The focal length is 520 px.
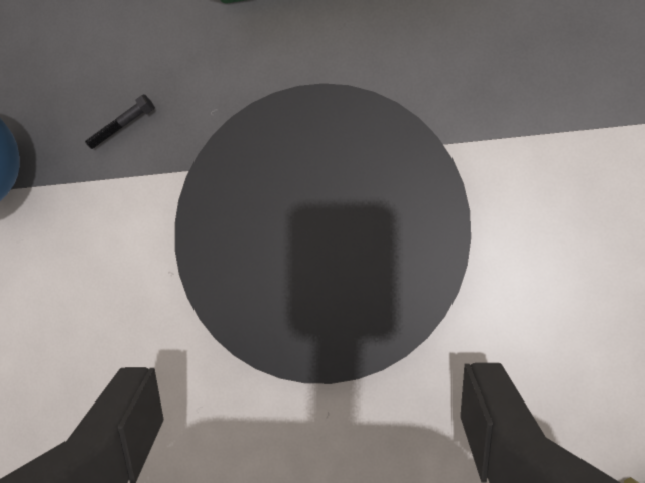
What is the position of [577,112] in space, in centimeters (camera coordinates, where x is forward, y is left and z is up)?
(16.4, -8.0, 4.1)

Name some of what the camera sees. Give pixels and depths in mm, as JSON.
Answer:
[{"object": "coaster", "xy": [323, 233], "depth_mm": 173}, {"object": "bolt", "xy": [121, 121], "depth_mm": 189}]

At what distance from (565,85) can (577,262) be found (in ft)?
0.184

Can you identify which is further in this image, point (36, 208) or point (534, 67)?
point (36, 208)

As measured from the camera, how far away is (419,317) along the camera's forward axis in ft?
0.541

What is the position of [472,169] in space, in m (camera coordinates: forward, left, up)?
(0.169, -0.048, 0.023)

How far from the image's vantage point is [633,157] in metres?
0.160

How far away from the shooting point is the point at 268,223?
0.579ft

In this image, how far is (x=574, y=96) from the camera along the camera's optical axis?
0.538 ft

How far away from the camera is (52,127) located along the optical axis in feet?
0.656

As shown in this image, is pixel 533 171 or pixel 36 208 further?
pixel 36 208

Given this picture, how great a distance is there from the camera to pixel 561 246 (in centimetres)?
16.2

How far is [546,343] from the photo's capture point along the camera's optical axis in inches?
6.36

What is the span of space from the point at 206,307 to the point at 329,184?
59mm

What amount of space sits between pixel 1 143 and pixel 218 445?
12.7 cm

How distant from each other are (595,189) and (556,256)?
2.4 cm

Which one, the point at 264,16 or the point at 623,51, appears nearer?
the point at 623,51

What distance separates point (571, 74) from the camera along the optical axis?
165mm
